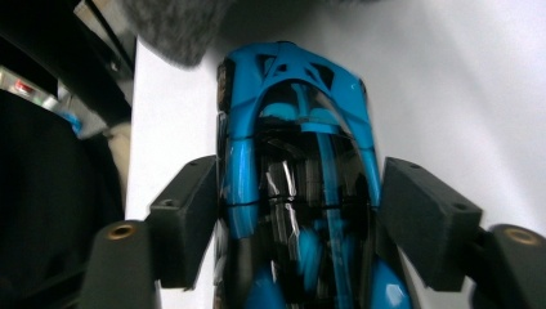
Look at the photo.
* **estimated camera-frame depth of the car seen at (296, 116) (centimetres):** 9
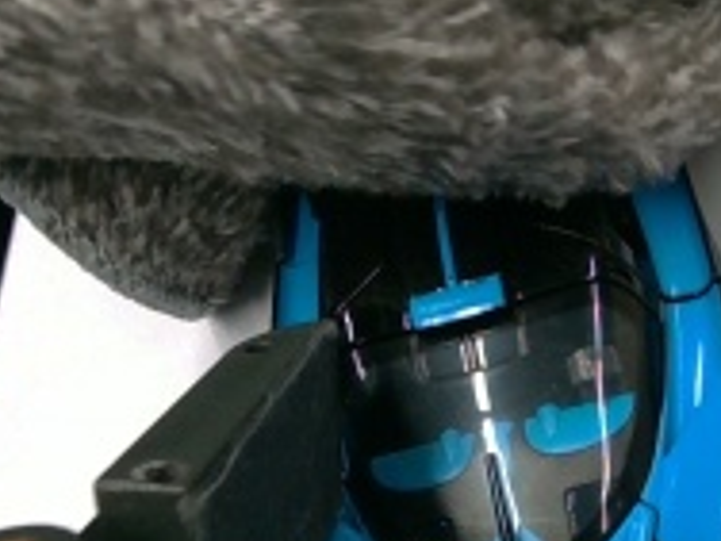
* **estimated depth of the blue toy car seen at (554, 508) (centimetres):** 9
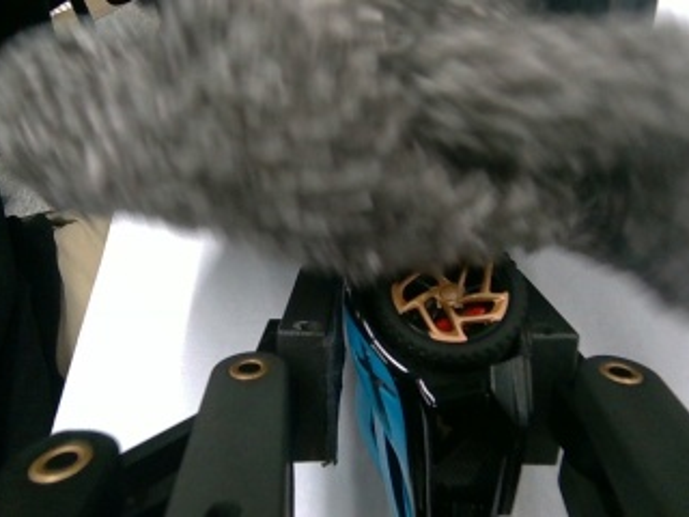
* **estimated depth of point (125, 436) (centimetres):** 13
